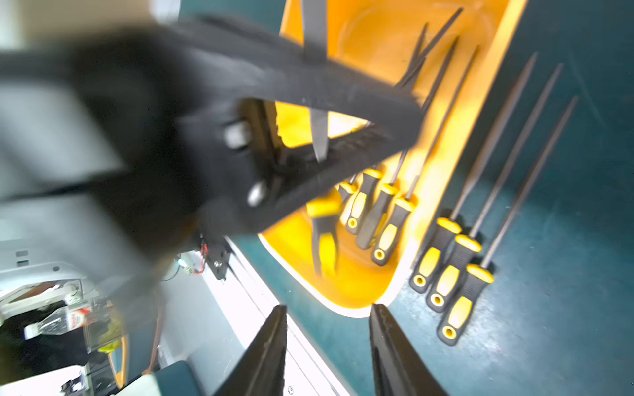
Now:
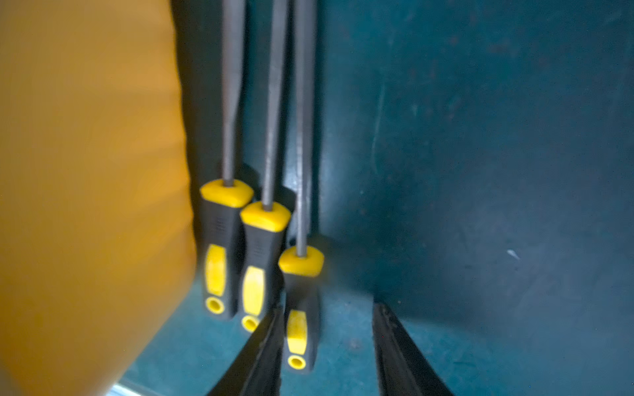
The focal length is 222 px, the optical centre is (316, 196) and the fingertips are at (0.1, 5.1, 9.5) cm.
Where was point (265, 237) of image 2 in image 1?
[466, 252]
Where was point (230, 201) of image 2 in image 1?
[449, 231]
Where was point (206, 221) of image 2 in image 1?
[434, 235]
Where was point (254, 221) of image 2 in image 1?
[462, 242]
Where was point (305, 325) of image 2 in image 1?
[469, 308]
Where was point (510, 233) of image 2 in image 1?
out of view
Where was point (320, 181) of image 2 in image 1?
[504, 234]
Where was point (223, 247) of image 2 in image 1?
[439, 250]
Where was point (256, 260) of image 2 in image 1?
[456, 263]
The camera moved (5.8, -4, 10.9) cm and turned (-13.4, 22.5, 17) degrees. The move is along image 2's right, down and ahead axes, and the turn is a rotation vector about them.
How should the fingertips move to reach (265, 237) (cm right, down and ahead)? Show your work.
Same point in image 1: (466, 252)
Lens distortion: small
Without the rotation = (466, 252) rotated by (13.4, -22.5, -17) degrees = (362, 168)
Parallax in x = 362 - 265 = 97 px
Pixels from centre = 362 - 316 = 46 px
Depth = (focal length × move right - pixels from centre × move ahead) / parallax = (222 × 5.8 - 46 × 10.9) / 97 = (1287.6 - 501.4) / 97 = 786.2 / 97 = 8.1 cm
Right of the camera = (x - centre x) × depth / focal length = (265 - 316) × 8.1 / 222 = -1.9 cm
Down from the camera = (y - centre y) × depth / focal length = (237 - 196) × 8.1 / 222 = 1.5 cm
From the fingertips = (right, down, depth) - fingertips = (-1.9, 1.5, 8.1) - (0.1, 5.1, 9.5) = (-2.0, -3.6, -1.4) cm
Would closing now pinch that exact spot? no
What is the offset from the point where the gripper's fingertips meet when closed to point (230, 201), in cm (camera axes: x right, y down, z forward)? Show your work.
Same point in image 1: (449, 231)
Lens distortion: small
Without the rotation = (449, 231) rotated by (13.4, -22.5, -17) degrees = (347, 154)
Parallax in x = 347 - 230 = 117 px
Pixels from centre = 347 - 316 = 31 px
Depth = (focal length × move right - pixels from centre × move ahead) / parallax = (222 × 5.8 - 31 × 10.9) / 117 = (1287.6 - 337.9) / 117 = 949.7 / 117 = 8.1 cm
Right of the camera = (x - centre x) × depth / focal length = (230 - 316) × 8.1 / 222 = -3.1 cm
Down from the camera = (y - centre y) × depth / focal length = (201 - 196) × 8.1 / 222 = 0.2 cm
From the fingertips = (right, down, depth) - fingertips = (-3.1, 0.2, 8.1) - (0.1, 5.1, 9.5) = (-3.2, -4.9, -1.4) cm
Would closing now pinch that exact spot? no
